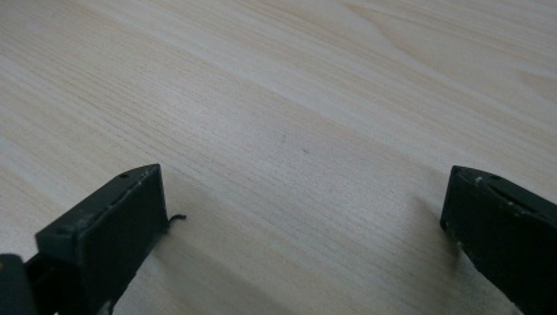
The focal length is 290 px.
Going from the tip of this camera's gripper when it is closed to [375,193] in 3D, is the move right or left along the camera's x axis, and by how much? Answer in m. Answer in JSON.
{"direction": "right", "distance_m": 0.027}

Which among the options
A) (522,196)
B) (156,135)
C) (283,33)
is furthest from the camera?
(283,33)

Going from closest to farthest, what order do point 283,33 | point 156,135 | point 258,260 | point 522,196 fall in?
point 522,196
point 258,260
point 156,135
point 283,33

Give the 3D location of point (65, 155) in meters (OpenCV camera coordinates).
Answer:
(-0.085, -0.001, 0.112)

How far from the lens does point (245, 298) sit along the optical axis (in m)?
0.090

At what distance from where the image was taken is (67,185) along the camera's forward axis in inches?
4.21

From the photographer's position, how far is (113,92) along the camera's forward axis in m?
0.126

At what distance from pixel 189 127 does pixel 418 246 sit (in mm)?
97

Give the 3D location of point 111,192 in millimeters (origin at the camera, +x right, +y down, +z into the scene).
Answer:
(-39, 8, 67)

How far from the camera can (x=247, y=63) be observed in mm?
133

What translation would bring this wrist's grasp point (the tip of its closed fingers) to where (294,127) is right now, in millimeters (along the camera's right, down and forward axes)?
(-2, -19, 6)

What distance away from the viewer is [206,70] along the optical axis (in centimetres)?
13.2

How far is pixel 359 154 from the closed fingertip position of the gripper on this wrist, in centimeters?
2.4

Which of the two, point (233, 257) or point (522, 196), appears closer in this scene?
point (522, 196)

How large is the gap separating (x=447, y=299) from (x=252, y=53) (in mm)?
125

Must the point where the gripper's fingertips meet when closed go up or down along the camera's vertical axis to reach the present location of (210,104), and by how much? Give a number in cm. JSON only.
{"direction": "up", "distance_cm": 2.9}

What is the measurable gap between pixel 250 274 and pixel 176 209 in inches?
1.39

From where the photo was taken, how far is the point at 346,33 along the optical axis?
142 mm

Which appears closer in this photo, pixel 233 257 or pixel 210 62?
pixel 233 257

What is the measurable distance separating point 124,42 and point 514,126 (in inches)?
7.11

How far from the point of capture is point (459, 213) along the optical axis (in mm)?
79

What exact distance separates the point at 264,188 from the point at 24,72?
0.126 metres

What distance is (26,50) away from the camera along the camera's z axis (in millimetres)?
137

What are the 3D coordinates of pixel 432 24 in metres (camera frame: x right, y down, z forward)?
(0.079, -0.068, 0.145)

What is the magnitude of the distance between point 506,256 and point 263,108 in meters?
0.093

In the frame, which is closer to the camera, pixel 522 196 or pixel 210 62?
pixel 522 196

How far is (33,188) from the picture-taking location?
0.350 ft
